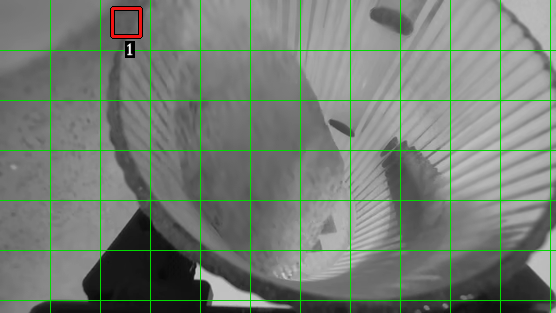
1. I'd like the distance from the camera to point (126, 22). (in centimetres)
16.8 cm
